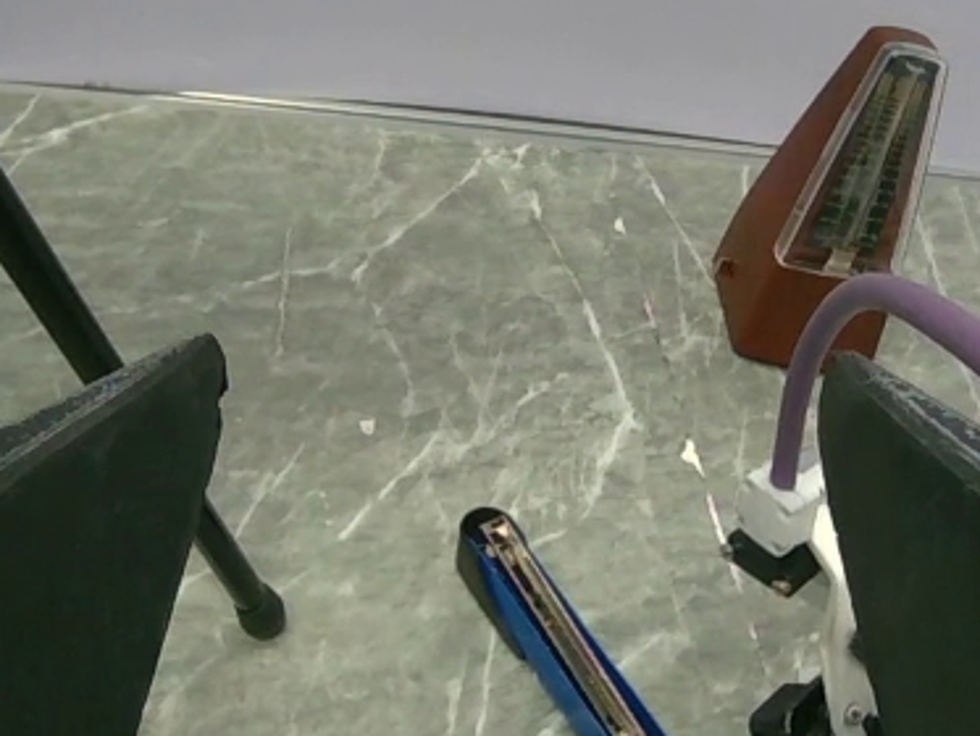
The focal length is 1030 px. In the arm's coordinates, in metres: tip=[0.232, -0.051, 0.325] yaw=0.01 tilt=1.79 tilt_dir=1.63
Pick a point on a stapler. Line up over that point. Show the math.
Stapler: at (574, 661)
Going straight down, the gripper lands: below the image
Gap right in the image ≈ 0.082 m
Gap up in the image ≈ 0.127 m
Image right, in the arm's axes = (cos(yaw), sin(yaw)) = (cos(0.01), sin(0.01)) = (1.000, 0.010)
Image up, in the arm's axes = (-sin(yaw), cos(yaw)) = (-0.010, 1.000)
Move = gap right × image right + gap up × image up = 0.082 × (1.000, 0.010) + 0.127 × (-0.010, 1.000) = (0.081, 0.128) m
New position = tip + move = (0.232, -0.051) + (0.081, 0.128) = (0.313, 0.077) m
Distance to move = √(0.081² + 0.128²) = 0.151 m
Lined up to begin with (within 0.02 m)? 0.151 ≥ 0.02, so no
